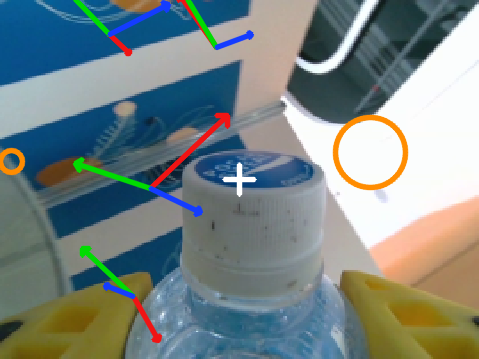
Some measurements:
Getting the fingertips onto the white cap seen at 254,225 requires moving zero centimetres right, three centimetres up and one centimetre back.
